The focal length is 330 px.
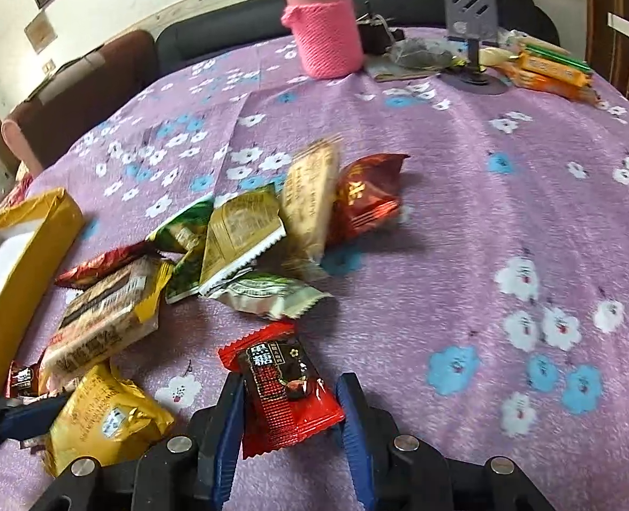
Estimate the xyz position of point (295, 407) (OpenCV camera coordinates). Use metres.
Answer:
(-0.006, 0.051, 0.102)

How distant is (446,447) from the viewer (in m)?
0.104

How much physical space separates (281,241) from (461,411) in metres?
0.115

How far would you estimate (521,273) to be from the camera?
131 mm

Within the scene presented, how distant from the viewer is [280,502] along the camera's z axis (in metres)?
0.101

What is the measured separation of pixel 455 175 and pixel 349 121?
0.114m

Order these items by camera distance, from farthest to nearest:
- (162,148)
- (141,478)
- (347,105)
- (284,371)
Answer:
(162,148)
(347,105)
(284,371)
(141,478)

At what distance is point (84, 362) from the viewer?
131 mm

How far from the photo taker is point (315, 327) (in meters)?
0.153

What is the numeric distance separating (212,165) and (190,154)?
0.137 ft

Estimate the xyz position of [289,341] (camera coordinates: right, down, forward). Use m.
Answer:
(-0.009, 0.033, 0.124)

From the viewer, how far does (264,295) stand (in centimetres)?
13.9

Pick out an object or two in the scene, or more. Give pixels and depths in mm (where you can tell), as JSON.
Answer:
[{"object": "pink knit-covered bottle", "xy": [324, 30], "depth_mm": 315}, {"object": "phone stand", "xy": [469, 30]}]

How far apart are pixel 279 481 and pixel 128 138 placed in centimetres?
38.5

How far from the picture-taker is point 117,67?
4.090 ft

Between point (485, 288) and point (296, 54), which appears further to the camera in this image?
point (296, 54)

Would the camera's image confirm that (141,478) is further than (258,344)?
No

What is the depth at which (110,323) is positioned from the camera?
0.440 ft
